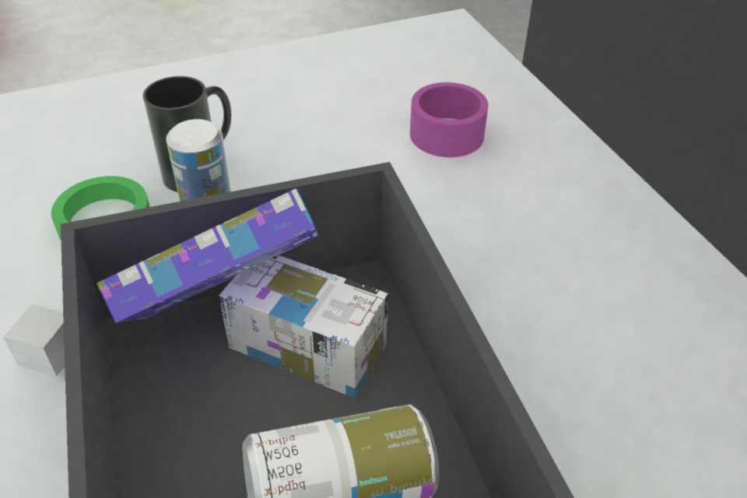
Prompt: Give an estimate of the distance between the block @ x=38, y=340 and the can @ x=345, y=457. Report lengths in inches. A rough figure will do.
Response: Approx. 13 in

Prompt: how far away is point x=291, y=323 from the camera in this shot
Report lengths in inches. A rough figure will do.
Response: Approx. 25 in

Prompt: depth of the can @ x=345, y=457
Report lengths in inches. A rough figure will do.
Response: Approx. 19 in

